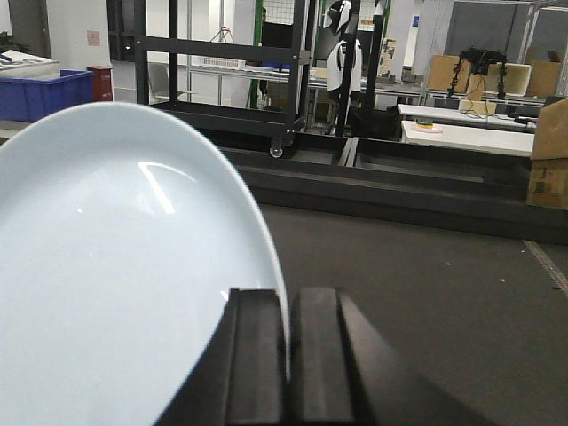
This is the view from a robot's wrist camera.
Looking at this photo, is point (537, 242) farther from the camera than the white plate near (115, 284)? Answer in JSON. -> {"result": true}
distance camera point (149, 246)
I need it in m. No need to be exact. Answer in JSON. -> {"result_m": 0.17}
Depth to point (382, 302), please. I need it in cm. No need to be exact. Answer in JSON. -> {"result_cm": 71}
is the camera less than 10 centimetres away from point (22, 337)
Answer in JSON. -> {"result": false}
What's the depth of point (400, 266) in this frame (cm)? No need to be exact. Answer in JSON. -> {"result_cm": 82}
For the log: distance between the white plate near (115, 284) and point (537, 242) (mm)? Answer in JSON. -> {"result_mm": 996}
